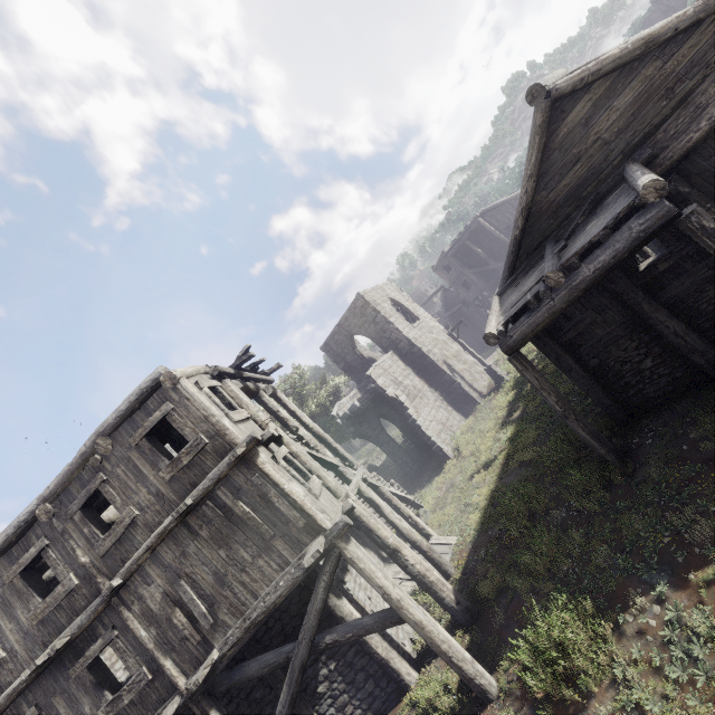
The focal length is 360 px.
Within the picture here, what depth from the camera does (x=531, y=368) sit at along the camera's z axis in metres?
9.60

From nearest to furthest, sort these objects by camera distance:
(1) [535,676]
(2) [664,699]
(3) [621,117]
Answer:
1. (2) [664,699]
2. (1) [535,676]
3. (3) [621,117]

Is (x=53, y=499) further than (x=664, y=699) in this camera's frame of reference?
Yes

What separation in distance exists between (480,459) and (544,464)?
228 inches

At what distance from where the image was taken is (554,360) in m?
11.0

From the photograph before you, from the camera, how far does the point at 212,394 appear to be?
31.5 feet

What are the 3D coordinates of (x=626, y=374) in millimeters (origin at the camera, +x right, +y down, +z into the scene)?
(7733, 498, 10289)

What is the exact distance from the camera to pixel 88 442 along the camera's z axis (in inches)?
346

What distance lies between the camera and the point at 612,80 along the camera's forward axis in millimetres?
7805

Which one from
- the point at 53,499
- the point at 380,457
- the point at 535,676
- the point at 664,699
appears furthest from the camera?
the point at 380,457

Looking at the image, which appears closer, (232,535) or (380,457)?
(232,535)

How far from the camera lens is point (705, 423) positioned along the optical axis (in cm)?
795

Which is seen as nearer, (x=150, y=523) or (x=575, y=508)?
(x=150, y=523)

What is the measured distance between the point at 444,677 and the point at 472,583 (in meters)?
2.75

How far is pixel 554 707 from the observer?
242 inches

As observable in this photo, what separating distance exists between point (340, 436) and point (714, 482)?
19.4m

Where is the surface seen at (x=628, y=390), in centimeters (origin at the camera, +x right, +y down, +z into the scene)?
(789, 96, 1041)

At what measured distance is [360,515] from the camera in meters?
10.1

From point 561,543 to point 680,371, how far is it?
220 inches

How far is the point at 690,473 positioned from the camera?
743 cm

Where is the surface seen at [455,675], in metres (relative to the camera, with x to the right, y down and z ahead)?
(2.33, 7.58, 8.52)

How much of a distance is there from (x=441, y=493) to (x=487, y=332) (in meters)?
11.8

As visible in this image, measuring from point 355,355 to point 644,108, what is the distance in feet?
69.8
